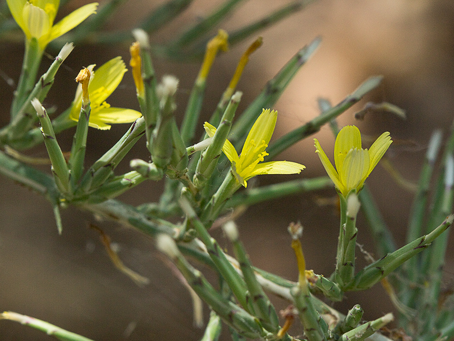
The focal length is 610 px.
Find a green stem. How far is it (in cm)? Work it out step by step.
Location: (322, 118)
Opposite edges: (266, 157), (382, 77)
Span in pixels = √((382 - 266)² + (157 - 77)²) = 141 px
Actual span ≈ 2.7 cm
Distance from the camera = focal length × actual span / span in pixels = 610 × 2.7 / 141 = 11.7 cm
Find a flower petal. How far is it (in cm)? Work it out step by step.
Location: (258, 137)
Opposite edges: (241, 168), (273, 110)
Span in pixels = √((273 - 241)² + (168 - 110)²) = 66 px
Actual span ≈ 1.0 cm
Distance from the camera = focal length × actual span / span in pixels = 610 × 1.0 / 66 = 9.2 cm
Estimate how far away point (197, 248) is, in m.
0.11
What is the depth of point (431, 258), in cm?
12.4
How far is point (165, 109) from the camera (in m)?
0.08
